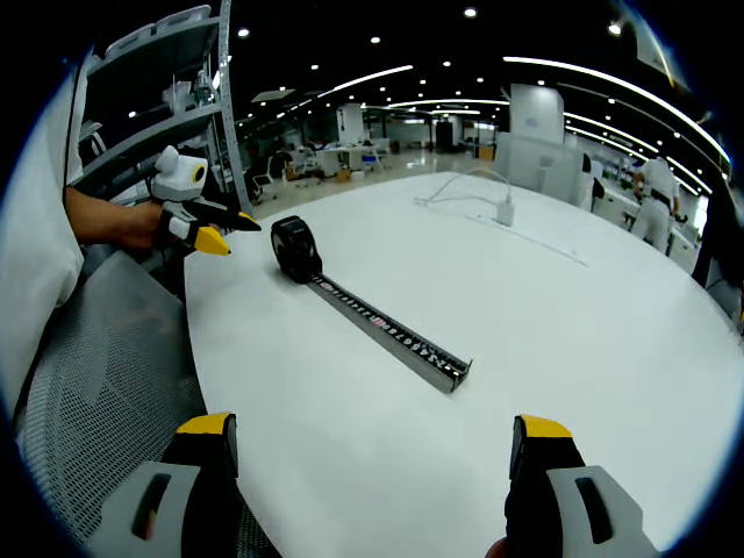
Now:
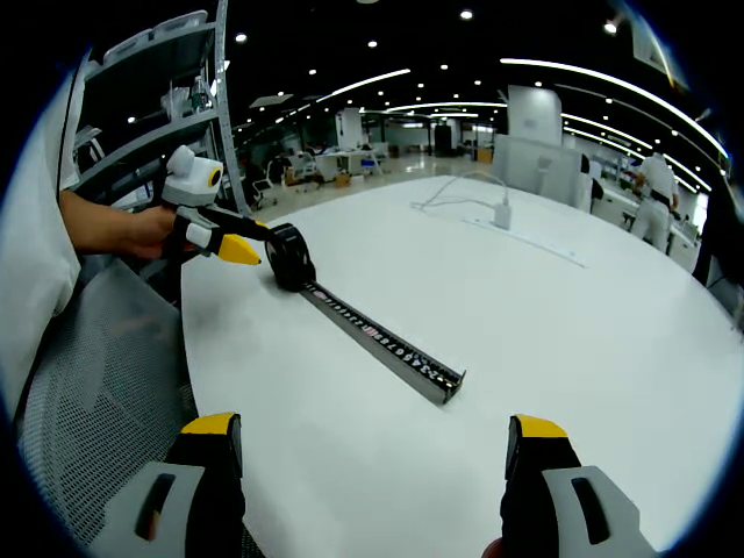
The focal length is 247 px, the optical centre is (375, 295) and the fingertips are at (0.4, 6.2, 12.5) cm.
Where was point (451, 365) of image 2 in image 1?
[458, 354]
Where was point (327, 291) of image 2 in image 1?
[334, 282]
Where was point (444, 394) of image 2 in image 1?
[452, 383]
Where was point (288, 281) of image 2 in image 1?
[295, 273]
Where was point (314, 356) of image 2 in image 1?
[322, 346]
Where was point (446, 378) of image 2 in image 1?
[454, 367]
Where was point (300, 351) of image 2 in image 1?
[308, 341]
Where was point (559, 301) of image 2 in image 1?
[561, 297]
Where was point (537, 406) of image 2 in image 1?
[542, 403]
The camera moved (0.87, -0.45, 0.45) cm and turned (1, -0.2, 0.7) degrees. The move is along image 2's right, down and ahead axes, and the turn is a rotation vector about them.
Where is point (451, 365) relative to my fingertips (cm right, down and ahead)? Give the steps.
Same point in image 1: (458, 354)
Lens distortion: small
Without the rotation = (458, 354) rotated by (-1, 0.2, -0.7) degrees = (460, 358)
Shift in x = 460 - 451 = 9 px, too small to triangulate
Depth by eye ≈ 20.3 cm
Right of the camera ≈ 6.7 cm
Down from the camera ≈ 6.2 cm
From the fingertips = (right, down, depth) - fingertips = (6.7, 6.2, 20.3) - (0.4, 6.2, 12.5) = (6.3, 0.0, 7.8) cm
Would the fingertips close on that exact spot? no
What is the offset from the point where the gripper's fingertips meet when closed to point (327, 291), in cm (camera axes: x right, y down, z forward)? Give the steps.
Same point in image 1: (334, 282)
Lens distortion: small
Without the rotation = (334, 282) rotated by (-1, 0.2, -0.7) degrees = (335, 287)
Shift in x = 335 - 327 = 8 px, too small to triangulate
Depth by eye ≈ 30.5 cm
Right of the camera = (x - centre x) × depth / focal length = (327 - 375) × 30.5 / 247 = -5.9 cm
Down from the camera = (y - centre y) × depth / focal length = (291 - 295) × 30.5 / 247 = -0.5 cm
From the fingertips = (right, down, depth) - fingertips = (-5.9, -0.5, 30.5) - (0.4, 6.2, 12.5) = (-6.3, -6.7, 18.0) cm
Would the fingertips close on that exact spot? no
